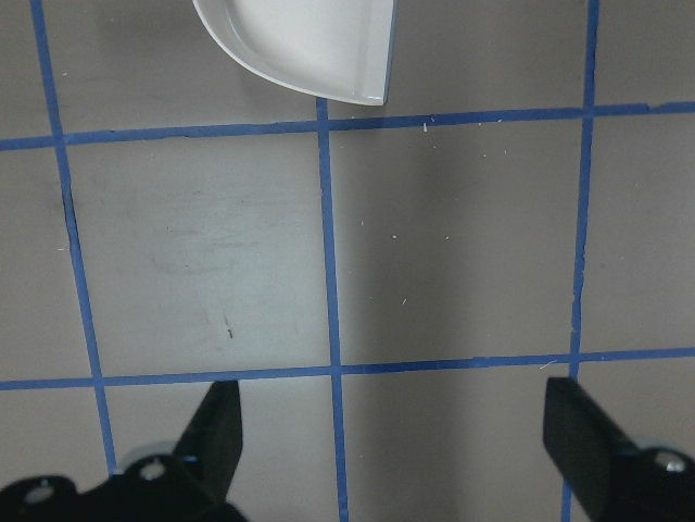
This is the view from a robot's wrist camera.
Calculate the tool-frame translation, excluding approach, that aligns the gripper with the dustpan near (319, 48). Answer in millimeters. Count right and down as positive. (-50, -159)
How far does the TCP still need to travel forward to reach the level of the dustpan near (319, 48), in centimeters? 31.7
